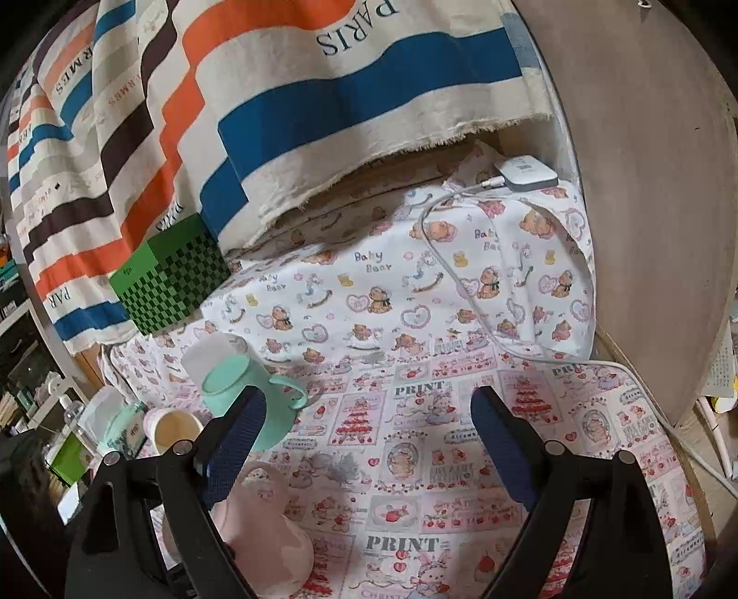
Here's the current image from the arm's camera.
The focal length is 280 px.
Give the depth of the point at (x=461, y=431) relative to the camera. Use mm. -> Its depth is about 223 mm.
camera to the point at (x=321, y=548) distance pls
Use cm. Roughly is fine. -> I'd say 16 cm.
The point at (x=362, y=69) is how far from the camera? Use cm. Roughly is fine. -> The depth is 23 cm.
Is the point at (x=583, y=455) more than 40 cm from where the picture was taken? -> no
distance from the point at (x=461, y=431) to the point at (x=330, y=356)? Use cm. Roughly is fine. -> About 21 cm, straight-line.
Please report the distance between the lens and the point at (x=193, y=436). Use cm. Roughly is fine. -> Estimated at 31 cm.
